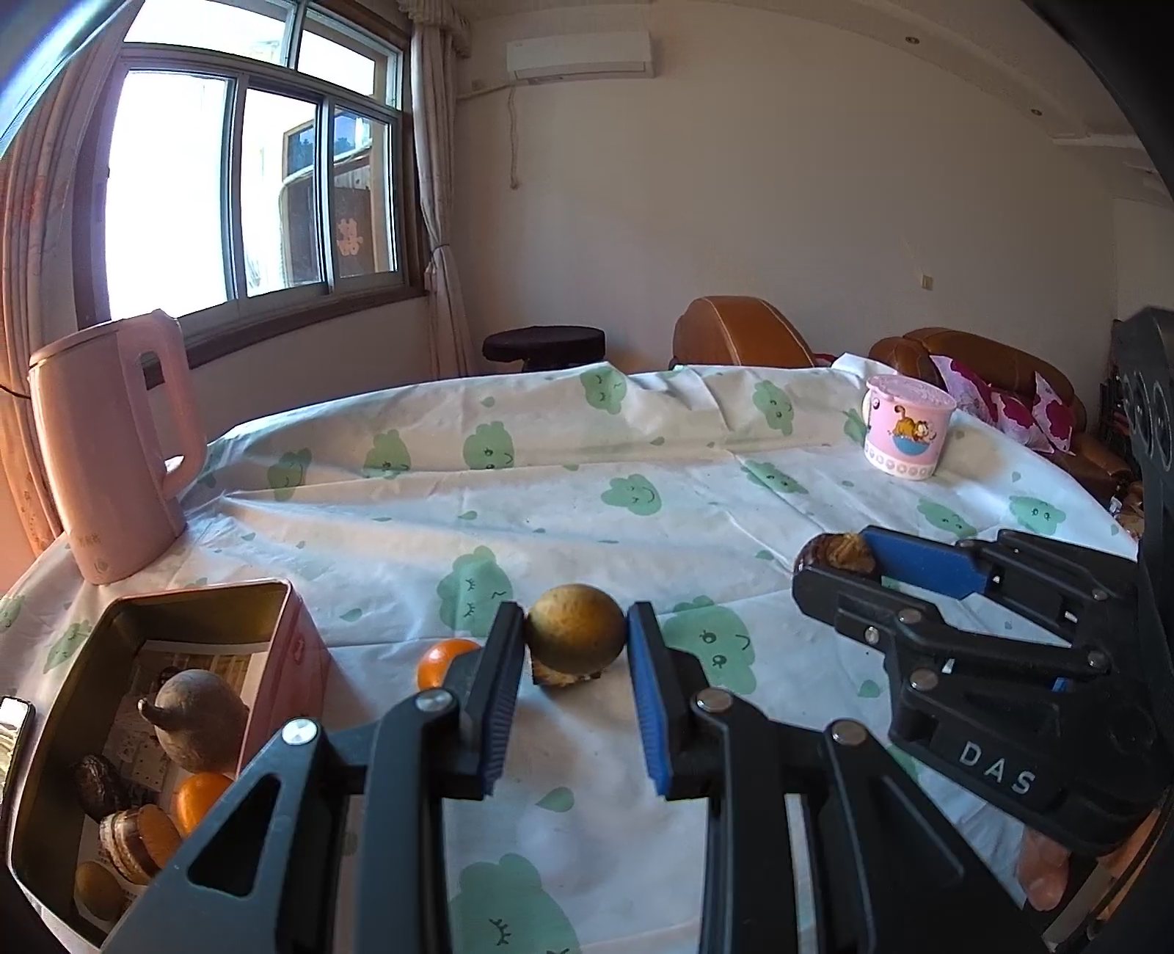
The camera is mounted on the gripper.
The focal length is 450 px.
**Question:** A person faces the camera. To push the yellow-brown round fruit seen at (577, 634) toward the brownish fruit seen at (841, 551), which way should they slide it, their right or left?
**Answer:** left

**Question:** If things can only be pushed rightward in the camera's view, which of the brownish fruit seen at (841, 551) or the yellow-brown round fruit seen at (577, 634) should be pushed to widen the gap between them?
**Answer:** the brownish fruit

